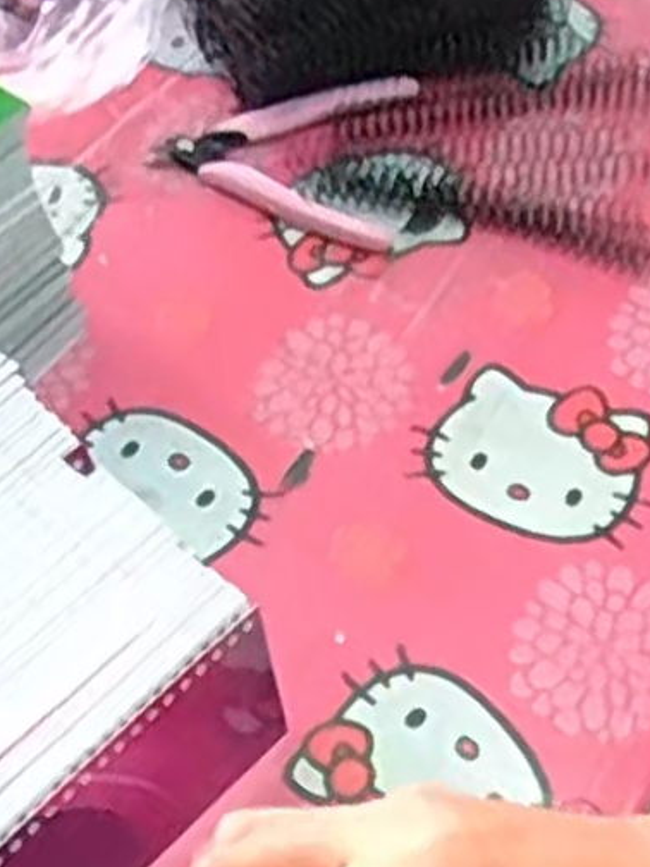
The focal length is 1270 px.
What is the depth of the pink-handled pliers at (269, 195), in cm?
56.9
